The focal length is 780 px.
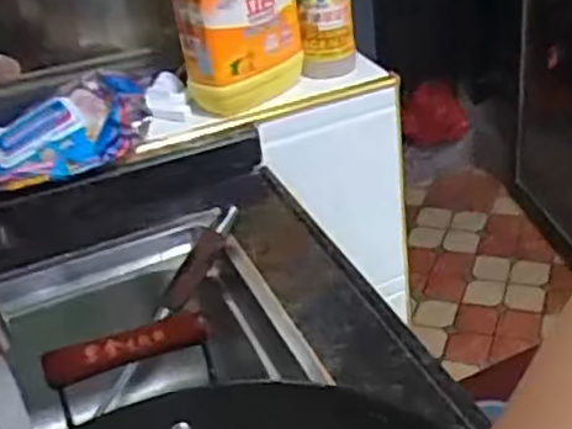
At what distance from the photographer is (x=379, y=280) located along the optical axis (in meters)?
1.138

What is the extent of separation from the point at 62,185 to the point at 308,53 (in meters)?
0.350

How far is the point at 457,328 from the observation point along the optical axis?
1.957 m

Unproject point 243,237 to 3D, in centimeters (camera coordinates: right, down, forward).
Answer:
(-4.5, 2.5, 87.7)

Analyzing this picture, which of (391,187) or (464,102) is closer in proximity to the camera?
(391,187)

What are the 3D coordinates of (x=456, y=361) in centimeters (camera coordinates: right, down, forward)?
(42.1, 36.5, 189.0)

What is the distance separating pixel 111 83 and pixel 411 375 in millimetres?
530

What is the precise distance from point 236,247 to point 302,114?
23.7 centimetres

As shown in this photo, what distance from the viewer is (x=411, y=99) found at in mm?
2636

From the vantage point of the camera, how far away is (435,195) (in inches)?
99.16

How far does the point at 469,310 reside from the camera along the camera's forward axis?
1987 millimetres

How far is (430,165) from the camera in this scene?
256.8 centimetres

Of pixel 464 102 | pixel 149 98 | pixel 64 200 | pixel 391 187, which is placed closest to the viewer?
pixel 64 200

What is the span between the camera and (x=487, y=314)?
1967mm

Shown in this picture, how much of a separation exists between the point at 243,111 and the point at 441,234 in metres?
1.467

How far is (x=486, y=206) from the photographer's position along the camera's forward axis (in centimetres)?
252.3

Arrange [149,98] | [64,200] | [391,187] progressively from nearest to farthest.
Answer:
[64,200]
[149,98]
[391,187]

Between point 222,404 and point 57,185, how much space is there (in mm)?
411

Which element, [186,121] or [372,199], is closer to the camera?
[186,121]

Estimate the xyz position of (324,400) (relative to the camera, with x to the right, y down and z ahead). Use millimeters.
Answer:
(26, 124, 522)

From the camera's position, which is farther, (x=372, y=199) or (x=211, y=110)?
(x=372, y=199)

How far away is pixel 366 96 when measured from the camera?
3.309 feet

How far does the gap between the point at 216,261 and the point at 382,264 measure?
14.94 inches
